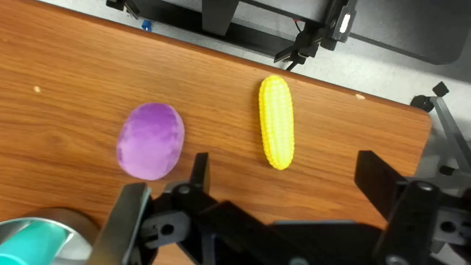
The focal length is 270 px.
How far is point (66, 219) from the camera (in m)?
0.256
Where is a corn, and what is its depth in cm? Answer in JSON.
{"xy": [277, 122], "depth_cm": 27.0}
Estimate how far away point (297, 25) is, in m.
0.948
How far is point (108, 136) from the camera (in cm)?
27.3
